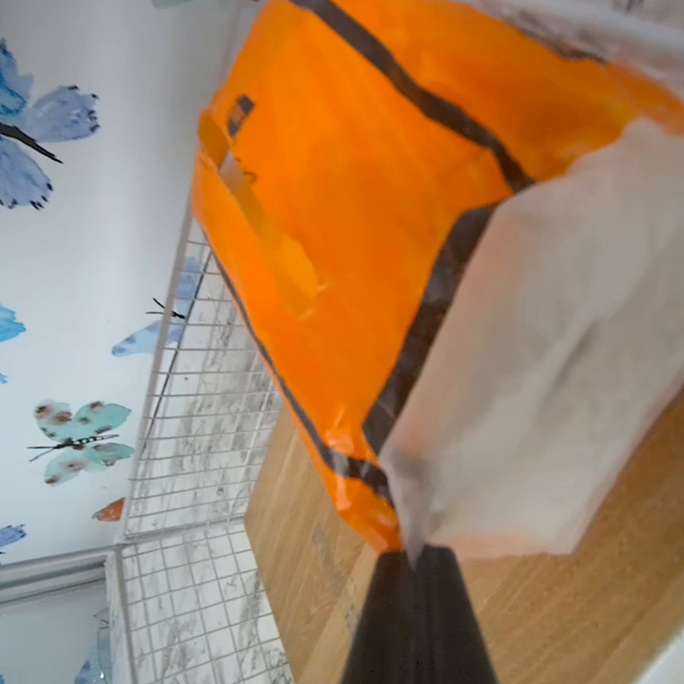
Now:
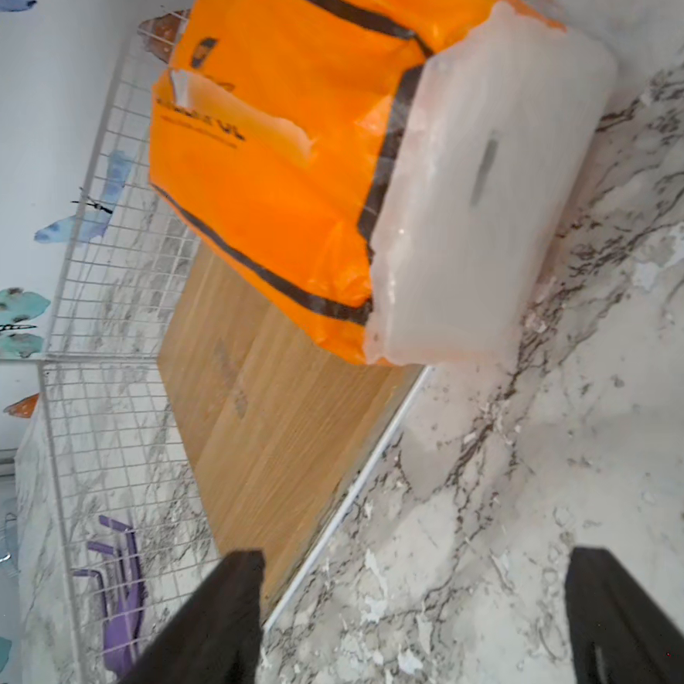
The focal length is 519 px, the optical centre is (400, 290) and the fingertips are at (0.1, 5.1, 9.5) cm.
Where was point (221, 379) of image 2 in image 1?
[324, 579]
